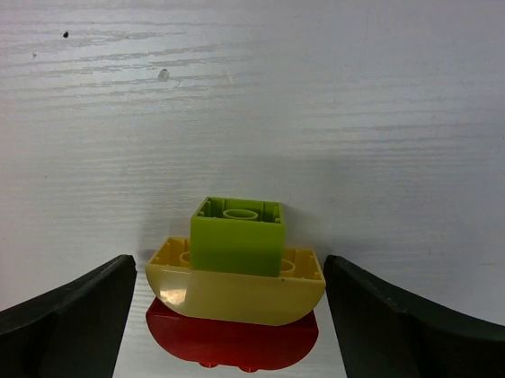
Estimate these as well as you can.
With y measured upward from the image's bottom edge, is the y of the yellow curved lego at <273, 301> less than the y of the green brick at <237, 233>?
Yes

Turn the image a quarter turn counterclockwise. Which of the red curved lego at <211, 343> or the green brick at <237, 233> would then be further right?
The red curved lego

